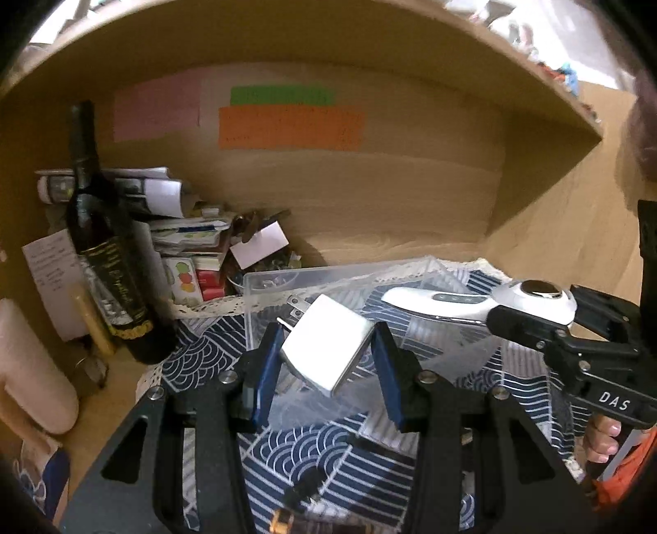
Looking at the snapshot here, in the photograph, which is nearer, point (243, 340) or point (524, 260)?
point (243, 340)

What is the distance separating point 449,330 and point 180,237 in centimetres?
35.3

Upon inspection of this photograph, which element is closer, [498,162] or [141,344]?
[141,344]

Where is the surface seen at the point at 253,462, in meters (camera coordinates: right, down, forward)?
(-0.064, 0.168, 0.160)

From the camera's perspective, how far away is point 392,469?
0.16 metres

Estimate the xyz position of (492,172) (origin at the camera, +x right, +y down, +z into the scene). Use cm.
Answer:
(32.5, -18.4, 39.9)

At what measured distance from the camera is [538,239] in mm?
335

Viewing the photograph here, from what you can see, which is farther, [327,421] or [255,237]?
[255,237]

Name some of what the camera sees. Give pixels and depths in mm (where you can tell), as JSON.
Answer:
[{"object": "white wall charger", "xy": [325, 349], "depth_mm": 99}, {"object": "clear plastic bin", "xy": [263, 284]}, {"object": "dark wine bottle", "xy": [107, 255]}]

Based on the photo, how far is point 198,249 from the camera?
0.840 ft

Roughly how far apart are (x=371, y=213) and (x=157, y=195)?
31.4 cm

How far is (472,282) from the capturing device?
15.64 inches

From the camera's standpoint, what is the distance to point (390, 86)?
293 millimetres

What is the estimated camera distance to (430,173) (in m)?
0.38

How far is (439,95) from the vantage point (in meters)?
0.31

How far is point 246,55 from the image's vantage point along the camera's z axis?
21.2cm

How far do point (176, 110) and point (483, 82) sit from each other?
15.74 inches

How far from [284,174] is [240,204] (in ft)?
0.26
